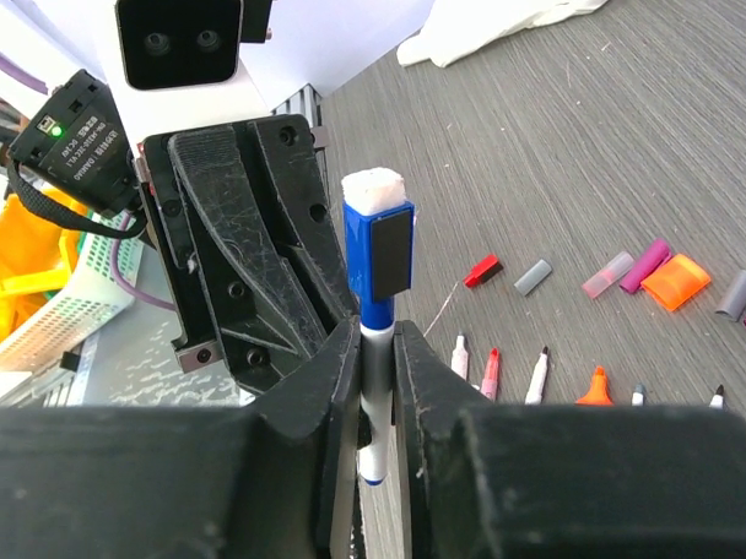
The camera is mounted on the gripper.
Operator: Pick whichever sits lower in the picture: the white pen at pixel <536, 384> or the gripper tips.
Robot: In the picture, the white pen at pixel <536, 384> appears lower than the gripper tips.
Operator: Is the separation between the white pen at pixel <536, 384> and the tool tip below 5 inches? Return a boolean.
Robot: False
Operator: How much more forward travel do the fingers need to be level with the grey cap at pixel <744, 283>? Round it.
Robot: Roughly 10 centimeters ahead of the tips.
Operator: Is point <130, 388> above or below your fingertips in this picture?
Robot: Point <130, 388> appears below the fingertips in the picture.
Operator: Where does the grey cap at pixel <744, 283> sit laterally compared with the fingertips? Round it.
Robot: That's 22 centimeters to the right.
